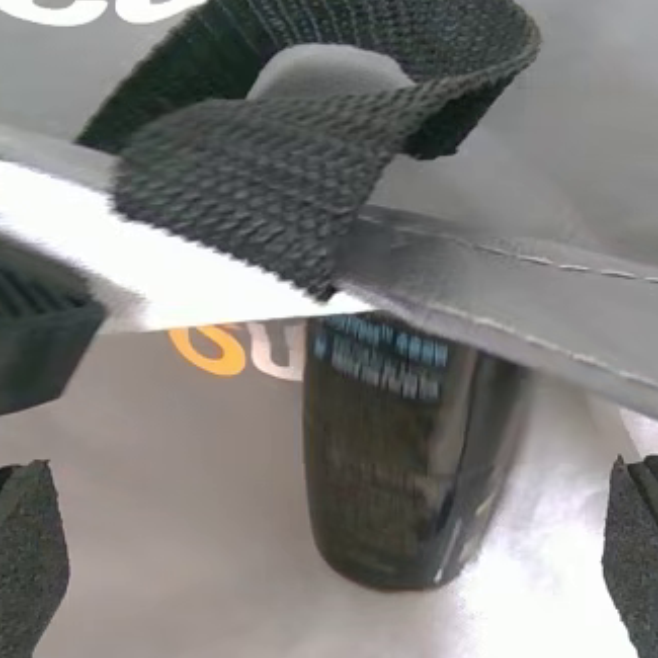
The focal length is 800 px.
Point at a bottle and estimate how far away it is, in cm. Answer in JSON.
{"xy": [416, 416], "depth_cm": 22.3}
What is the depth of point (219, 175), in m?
0.094
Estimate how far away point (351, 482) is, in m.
0.247
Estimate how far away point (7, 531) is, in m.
0.096
